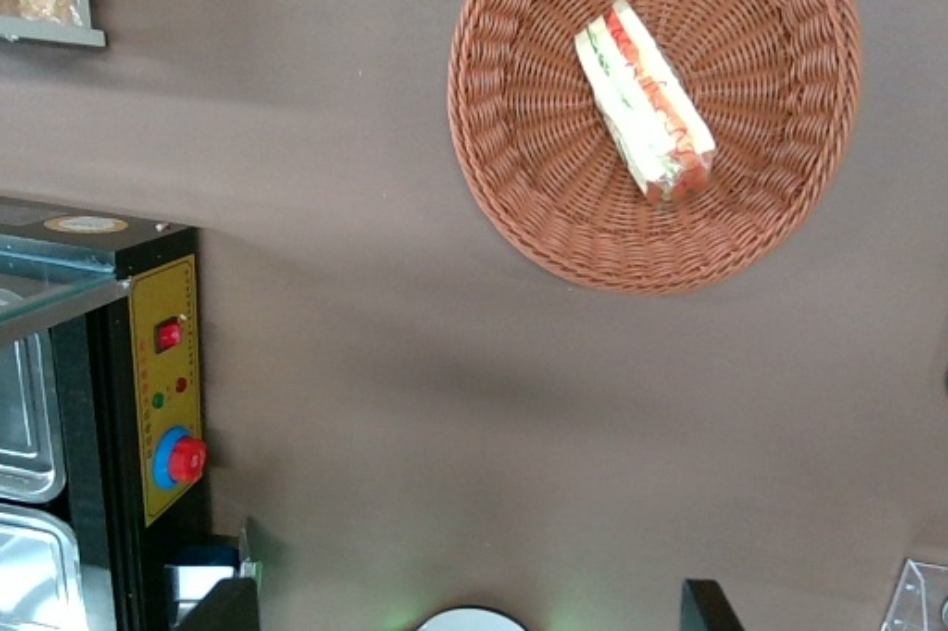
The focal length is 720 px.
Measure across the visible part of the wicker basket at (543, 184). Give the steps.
Physical span ≈ 29.5 cm
Edge pixels: (449, 99), (858, 99)
Apparent span = 858 - 449 = 409 px
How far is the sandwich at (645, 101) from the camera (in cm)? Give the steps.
Physical span ≈ 5.4 cm
Edge pixels: (608, 124), (678, 82)
Apparent span = √((678 - 608)² + (124 - 82)²) = 82 px
Depth = focal length × physical span / apparent span = 720 × 5.4 / 82 = 47.4 cm
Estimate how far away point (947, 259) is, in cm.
58.2
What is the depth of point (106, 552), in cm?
62.5
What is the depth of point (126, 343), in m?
0.572
